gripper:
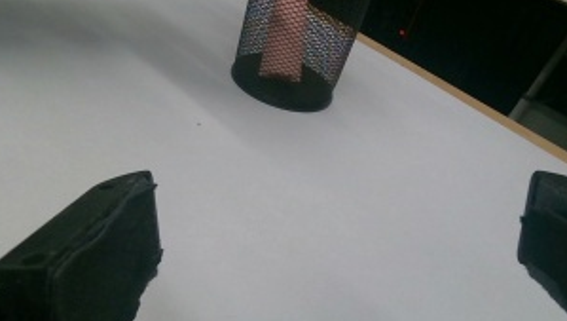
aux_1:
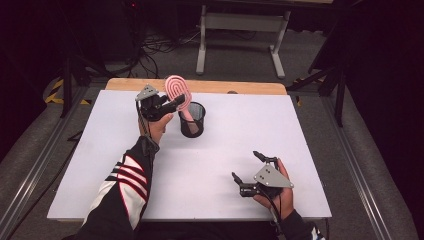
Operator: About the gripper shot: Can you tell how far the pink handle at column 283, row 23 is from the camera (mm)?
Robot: 271 mm
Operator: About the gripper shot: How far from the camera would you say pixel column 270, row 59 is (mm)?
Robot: 287 mm
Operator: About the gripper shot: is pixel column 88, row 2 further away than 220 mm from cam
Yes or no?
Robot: yes
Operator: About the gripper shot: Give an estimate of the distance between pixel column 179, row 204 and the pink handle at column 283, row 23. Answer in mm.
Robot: 141 mm
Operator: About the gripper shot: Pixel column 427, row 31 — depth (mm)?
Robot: 1725 mm
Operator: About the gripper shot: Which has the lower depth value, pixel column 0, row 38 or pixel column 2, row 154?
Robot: pixel column 2, row 154
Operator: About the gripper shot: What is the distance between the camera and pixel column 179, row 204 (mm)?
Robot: 197 mm
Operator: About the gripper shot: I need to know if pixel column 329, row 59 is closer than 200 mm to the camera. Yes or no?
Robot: no
